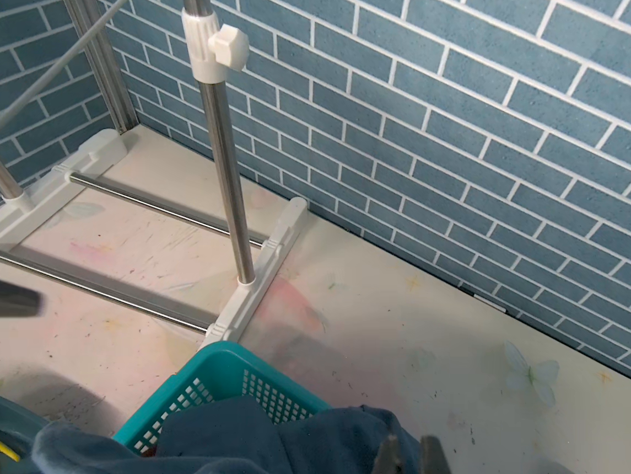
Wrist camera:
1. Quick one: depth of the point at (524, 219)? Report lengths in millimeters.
513
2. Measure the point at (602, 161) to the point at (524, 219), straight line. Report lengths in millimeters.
136
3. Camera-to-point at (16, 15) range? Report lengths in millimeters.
700
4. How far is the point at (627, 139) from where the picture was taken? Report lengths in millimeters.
370
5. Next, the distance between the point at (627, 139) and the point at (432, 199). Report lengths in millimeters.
286
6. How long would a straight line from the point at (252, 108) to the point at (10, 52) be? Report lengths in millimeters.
363
